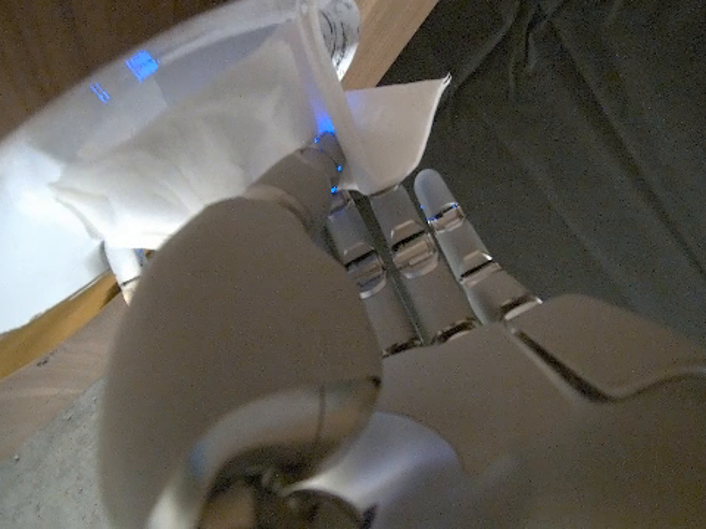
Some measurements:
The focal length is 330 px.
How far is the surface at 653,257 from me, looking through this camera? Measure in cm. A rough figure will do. 38 cm, roughly.
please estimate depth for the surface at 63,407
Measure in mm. Depth: 670 mm.
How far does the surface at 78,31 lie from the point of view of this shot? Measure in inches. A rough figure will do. Roughly 4 in.
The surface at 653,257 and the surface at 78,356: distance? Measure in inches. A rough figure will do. roughly 28 in
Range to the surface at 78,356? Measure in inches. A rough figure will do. That's 17 in.
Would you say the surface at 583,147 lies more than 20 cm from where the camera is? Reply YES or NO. YES
